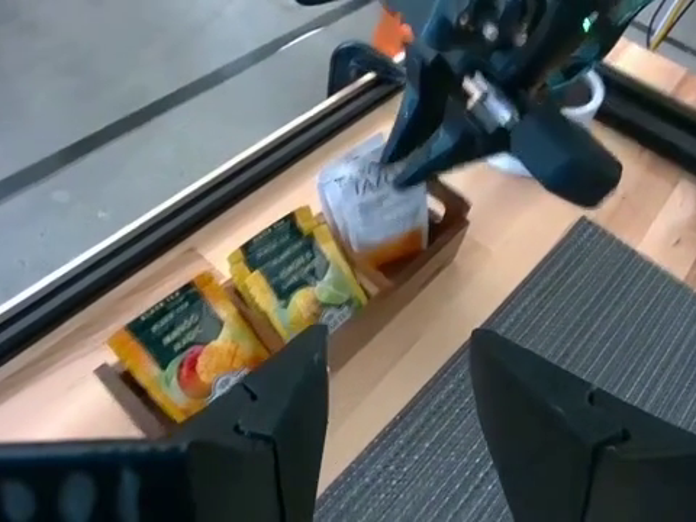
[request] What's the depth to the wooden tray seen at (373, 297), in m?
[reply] I'd estimate 0.297 meters.
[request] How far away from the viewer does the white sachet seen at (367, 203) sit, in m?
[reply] Maybe 0.323 meters.
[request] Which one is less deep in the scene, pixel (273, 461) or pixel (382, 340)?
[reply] Pixel (273, 461) is closer.
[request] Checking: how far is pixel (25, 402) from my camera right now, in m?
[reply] The depth is 0.295 meters.
